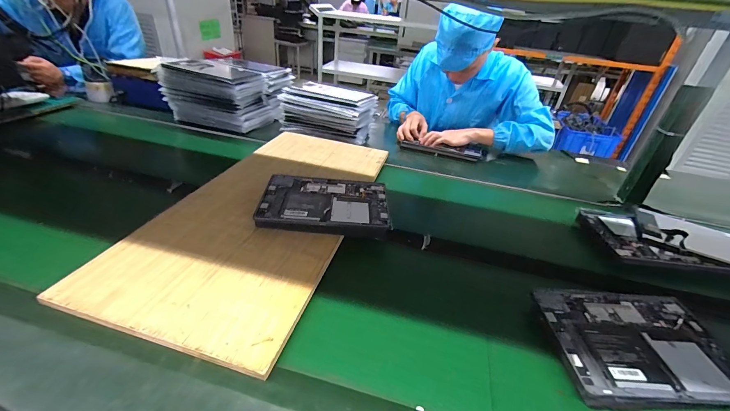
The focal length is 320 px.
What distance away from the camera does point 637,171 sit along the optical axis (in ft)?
2.593

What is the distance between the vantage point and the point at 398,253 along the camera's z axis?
587 millimetres

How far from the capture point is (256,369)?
379mm

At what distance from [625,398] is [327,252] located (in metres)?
0.446

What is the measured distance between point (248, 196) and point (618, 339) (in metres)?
0.682

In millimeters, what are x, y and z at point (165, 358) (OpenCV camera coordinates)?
(-241, 185, 385)

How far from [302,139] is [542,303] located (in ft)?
2.413

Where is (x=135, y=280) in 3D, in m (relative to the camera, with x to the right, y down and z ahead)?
(-0.343, 0.112, 0.478)

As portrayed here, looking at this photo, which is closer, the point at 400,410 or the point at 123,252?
the point at 400,410

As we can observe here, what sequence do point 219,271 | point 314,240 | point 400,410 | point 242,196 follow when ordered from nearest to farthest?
point 400,410 < point 219,271 < point 314,240 < point 242,196

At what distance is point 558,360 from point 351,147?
2.335ft

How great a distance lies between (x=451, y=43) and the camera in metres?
0.916

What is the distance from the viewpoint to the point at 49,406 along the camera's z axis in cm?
35.0

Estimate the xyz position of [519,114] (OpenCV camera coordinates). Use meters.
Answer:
(0.513, -0.302, 1.056)

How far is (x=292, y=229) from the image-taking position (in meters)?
0.586

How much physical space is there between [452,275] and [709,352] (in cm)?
36.6

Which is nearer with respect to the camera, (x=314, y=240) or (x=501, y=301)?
(x=501, y=301)

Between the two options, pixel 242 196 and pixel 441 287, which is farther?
pixel 242 196

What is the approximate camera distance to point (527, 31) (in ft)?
7.545

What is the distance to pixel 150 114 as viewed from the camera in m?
1.242

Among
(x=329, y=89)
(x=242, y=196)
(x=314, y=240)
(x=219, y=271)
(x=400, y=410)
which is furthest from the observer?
(x=329, y=89)

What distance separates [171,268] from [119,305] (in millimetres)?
80

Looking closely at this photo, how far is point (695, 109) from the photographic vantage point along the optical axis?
2.241ft
